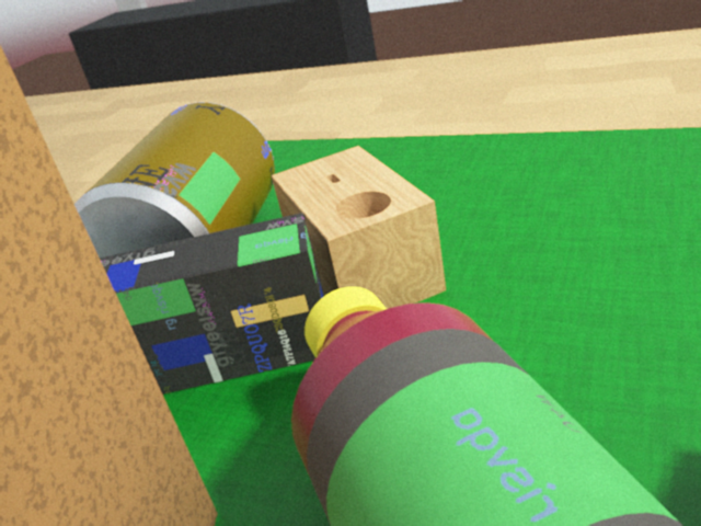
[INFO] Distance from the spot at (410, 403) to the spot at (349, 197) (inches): 6.1
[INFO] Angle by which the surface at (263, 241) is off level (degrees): 0
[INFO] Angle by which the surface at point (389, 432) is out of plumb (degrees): 61
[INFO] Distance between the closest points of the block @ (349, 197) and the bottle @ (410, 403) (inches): 1.5
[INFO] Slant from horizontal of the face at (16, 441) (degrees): 90
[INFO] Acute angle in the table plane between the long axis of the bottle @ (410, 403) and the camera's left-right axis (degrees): 68
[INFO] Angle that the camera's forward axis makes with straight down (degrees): 58
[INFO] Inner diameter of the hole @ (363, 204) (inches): 1.0
